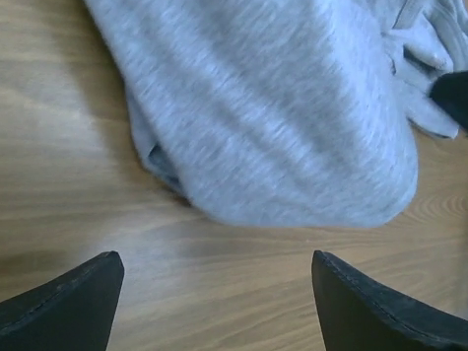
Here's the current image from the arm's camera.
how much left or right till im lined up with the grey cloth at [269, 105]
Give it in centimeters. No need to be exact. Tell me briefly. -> Probably 2 cm to the right.
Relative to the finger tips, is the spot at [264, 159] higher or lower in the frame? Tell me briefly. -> In the frame, the spot at [264, 159] appears higher than the finger tips.
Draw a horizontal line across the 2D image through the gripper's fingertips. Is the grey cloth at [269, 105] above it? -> Yes.
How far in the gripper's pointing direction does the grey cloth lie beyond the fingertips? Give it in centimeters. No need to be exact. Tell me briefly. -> About 4 cm along the axis.
